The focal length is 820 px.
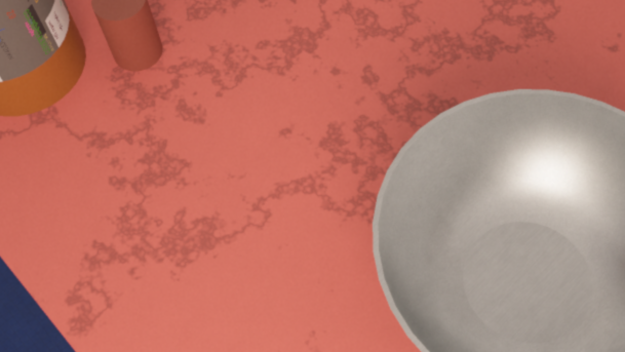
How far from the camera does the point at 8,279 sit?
1416 mm

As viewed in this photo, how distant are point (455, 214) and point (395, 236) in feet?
0.18

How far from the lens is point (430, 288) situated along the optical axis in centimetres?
47.2

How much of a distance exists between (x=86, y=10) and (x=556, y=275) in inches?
14.75

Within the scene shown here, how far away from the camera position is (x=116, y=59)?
0.56 m

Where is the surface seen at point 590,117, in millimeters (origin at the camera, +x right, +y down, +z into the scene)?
(162, -34, 471)

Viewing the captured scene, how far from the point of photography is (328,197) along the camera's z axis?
51.8 centimetres

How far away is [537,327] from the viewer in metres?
0.47

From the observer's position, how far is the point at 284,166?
0.53 metres

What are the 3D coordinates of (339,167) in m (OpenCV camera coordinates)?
(0.017, -0.005, 0.528)

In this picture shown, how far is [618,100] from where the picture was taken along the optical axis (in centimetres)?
54.3

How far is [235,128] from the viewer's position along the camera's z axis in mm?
544

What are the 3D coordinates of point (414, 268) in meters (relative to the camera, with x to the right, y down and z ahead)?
(0.058, 0.053, 0.469)

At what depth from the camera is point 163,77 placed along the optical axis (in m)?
0.57
